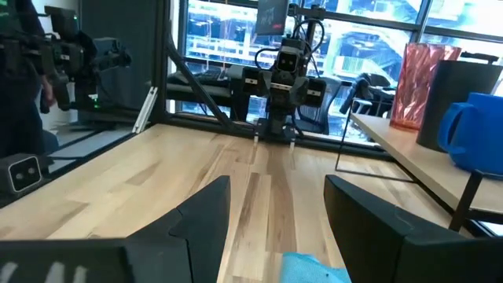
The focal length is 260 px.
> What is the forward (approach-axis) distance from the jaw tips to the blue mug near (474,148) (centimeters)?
Roughly 18.0 centimeters
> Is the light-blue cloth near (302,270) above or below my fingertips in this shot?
Below
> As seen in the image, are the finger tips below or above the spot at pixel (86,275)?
Above
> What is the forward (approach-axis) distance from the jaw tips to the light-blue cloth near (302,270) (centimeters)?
Roughly 13.3 centimeters
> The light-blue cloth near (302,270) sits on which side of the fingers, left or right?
Right
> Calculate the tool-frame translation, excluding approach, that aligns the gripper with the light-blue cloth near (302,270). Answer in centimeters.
Right: 4.6 centimeters / down: 19.2 centimeters
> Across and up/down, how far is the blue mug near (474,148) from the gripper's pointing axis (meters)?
Right: 0.247 meters / down: 0.056 meters
